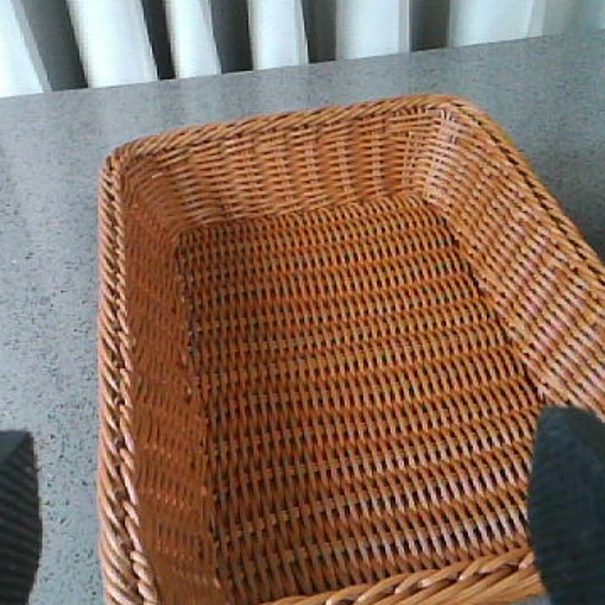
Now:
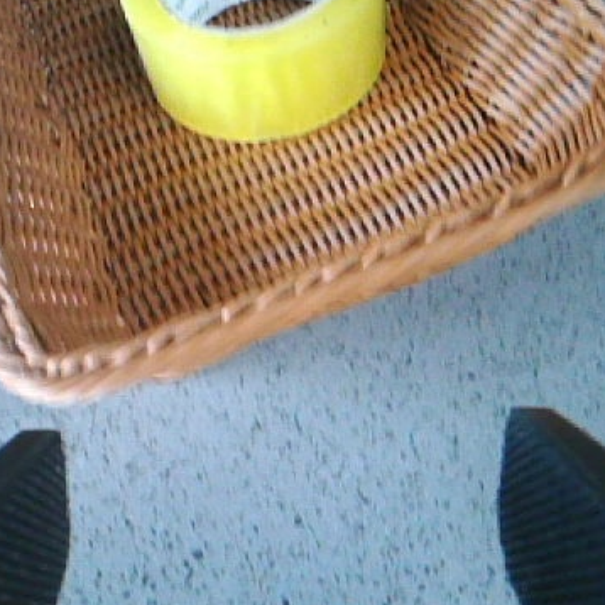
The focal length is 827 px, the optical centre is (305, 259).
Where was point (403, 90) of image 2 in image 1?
[500, 413]
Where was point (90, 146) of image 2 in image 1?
[214, 407]
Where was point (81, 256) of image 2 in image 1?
[192, 510]
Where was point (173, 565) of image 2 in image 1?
out of view
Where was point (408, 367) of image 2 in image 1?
out of view
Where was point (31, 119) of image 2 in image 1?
[172, 375]
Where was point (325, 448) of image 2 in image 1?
out of view
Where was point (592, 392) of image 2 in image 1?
out of view
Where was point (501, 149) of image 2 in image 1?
hidden
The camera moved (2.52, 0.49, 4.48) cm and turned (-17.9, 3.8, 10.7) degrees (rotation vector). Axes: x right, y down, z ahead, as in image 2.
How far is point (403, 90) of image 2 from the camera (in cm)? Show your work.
Match in image 1: (500, 413)
Lens distortion: small
Corrected for the turn = (500, 413) rotated by (17.9, -3.8, -10.7) degrees = (443, 120)
Disparity in x = 443 − 403 = 40 px
Pixels from centre = 443 − 305 = 138 px
Depth = (focal length × move right − pixels from centre × move ahead) ÷ disparity = (827 × 2.52 − 138 × 4.48) ÷ 40 = (2084.04 − 618.24) ÷ 40 = 1465.8 ÷ 40 = 36.6 cm
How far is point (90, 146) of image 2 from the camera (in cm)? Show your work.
Match in image 1: (214, 407)
Lens distortion: small
Corrected for the turn = (214, 407) rotated by (17.9, -3.8, -10.7) degrees = (164, 168)
Disparity in x = 164 − 90 = 74 px
Pixels from centre = 164 − 305 = -141 px
Depth = (focal length × move right − pixels from centre × move ahead) ÷ disparity = (827 × 2.52 − (-141) × 4.48) ÷ 74 = (2084.04 − (-631.68)) ÷ 74 = 2715.72 ÷ 74 = 36.7 cm
